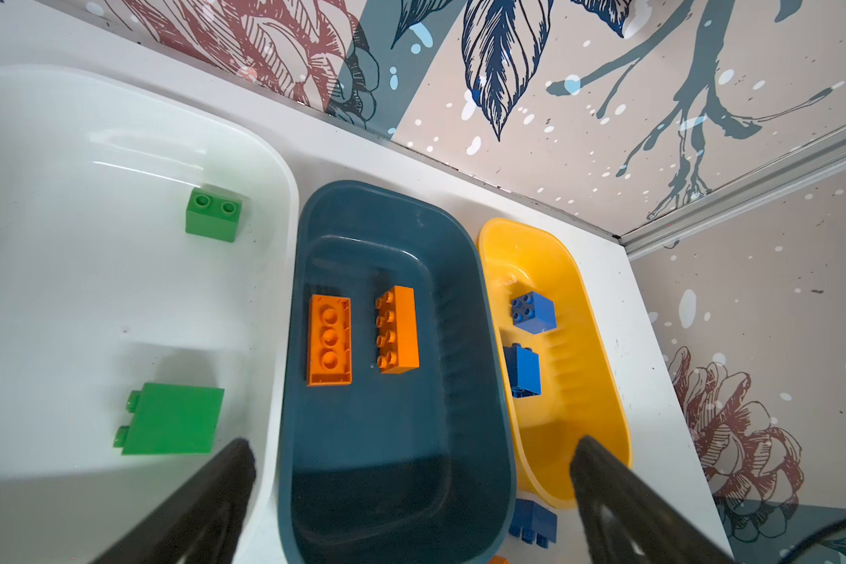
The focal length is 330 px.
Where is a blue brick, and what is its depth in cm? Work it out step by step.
Pixel: (531, 308)
Edge pixels: (512, 320), (554, 306)
Apparent size = √((554 - 512)² + (320 - 306)²) = 44 px
Actual size ≈ 5.3 cm
Distance from the camera = focal length · actual size / apparent size = 330 · 5.3 / 44 = 39.8 cm
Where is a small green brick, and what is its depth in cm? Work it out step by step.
Pixel: (212, 214)
Edge pixels: (207, 236), (217, 194)
Apparent size = √((217 - 207)² + (236 - 194)²) = 43 px
Actual size ≈ 3.0 cm
Distance from the camera = focal length · actual size / apparent size = 330 · 3.0 / 43 = 23.0 cm
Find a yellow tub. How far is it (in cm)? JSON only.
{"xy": [528, 261], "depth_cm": 41.9}
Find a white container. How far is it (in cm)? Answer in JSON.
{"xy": [91, 302], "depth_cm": 19.7}
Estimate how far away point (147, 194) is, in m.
0.234
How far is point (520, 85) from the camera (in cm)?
39.5
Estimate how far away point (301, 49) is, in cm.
33.5
